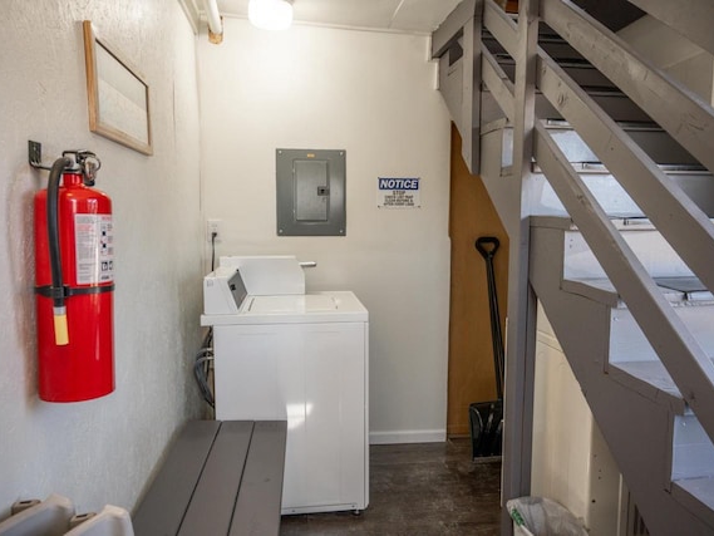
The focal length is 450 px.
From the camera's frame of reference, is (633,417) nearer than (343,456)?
Yes

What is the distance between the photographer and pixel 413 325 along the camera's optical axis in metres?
2.90

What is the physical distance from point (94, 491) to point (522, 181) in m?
1.57

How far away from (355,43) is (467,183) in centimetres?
109

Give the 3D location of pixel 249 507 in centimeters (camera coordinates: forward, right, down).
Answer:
(146, -35, 77)

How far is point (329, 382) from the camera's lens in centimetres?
208

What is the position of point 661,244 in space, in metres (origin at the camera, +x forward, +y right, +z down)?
(1.39, 0.95, -0.07)

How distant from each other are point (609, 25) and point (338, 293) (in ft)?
7.33

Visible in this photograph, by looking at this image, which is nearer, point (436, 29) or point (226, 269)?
point (226, 269)

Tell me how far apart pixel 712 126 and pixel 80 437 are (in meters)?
1.51

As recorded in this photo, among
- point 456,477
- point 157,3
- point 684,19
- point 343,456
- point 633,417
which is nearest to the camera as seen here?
point 684,19

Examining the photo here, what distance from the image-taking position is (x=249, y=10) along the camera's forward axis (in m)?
2.30

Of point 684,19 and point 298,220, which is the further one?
point 298,220

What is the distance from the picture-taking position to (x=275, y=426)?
2013 millimetres

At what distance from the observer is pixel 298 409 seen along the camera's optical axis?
81.9 inches

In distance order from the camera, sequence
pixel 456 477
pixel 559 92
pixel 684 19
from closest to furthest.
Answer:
pixel 684 19, pixel 559 92, pixel 456 477

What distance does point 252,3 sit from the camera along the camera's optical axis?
7.30 ft

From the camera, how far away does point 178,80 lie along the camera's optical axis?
7.00 feet

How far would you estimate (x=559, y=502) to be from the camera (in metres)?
1.66

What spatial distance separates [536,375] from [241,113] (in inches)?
83.5

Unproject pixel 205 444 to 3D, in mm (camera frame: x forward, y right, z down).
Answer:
(1867, -620, 724)

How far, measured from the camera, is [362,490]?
215cm

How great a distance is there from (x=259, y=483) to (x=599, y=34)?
1.73 meters
